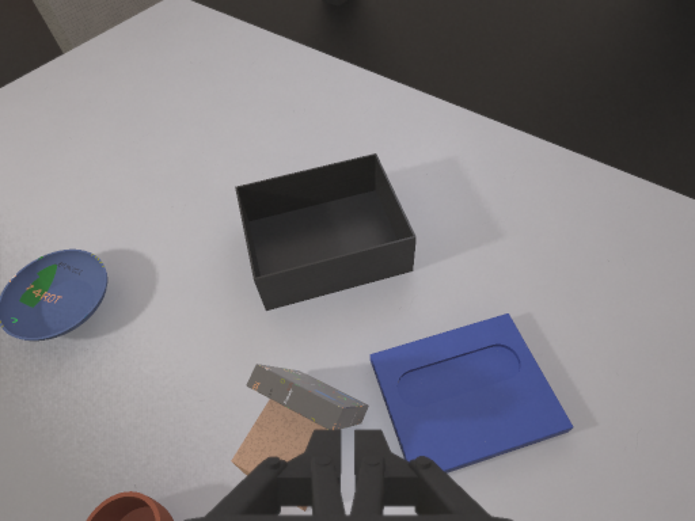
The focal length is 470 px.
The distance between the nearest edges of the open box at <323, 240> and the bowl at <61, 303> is 11.6 cm.
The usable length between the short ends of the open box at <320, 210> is 12.2 cm.
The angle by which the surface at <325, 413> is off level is 22°.
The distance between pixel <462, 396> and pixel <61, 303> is 32.5 cm.
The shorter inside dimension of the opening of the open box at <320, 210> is 9.5 cm.
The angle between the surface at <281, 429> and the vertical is 90°.
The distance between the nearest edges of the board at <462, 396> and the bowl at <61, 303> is 21.3 cm.
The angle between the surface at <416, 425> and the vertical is 90°.
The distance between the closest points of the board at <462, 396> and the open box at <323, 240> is 6.5 cm.
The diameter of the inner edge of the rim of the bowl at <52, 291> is 8.0 cm.
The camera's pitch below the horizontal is 54°.
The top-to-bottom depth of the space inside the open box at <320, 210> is 4.4 cm.
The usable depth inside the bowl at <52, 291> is 1.9 cm.
